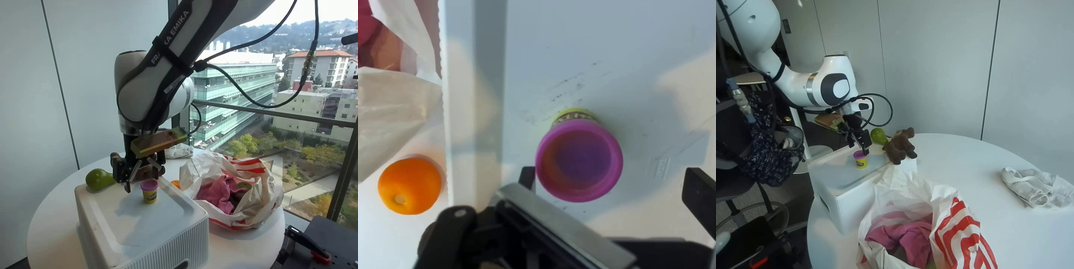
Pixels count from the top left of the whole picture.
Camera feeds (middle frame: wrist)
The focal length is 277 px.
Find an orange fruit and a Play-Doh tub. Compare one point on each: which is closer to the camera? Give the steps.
Orange fruit: pixel (410, 185), depth: about 35.2 cm
Play-Doh tub: pixel (578, 161), depth: about 16.6 cm
Depths: 16.6 < 35.2
Answer: Play-Doh tub
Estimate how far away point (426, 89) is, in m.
0.198
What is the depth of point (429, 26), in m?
0.320
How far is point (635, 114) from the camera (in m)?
0.205
